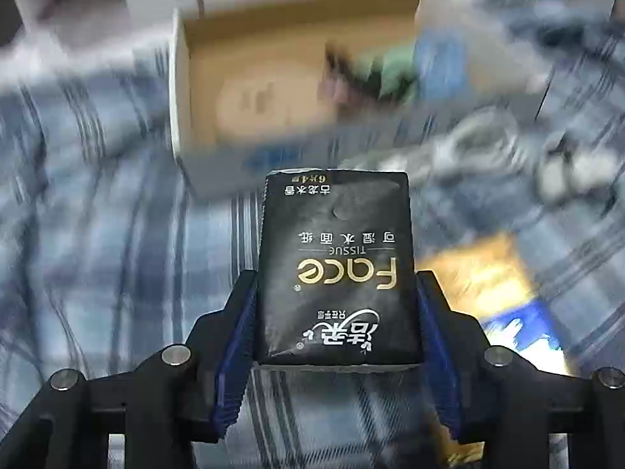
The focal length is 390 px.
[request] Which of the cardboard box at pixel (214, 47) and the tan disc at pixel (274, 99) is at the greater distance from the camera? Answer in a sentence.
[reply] That would be the cardboard box.
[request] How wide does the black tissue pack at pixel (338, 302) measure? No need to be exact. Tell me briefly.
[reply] 4 cm or so.
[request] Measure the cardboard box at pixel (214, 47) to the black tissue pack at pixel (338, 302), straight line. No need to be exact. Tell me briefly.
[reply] Best guess: 29 cm.
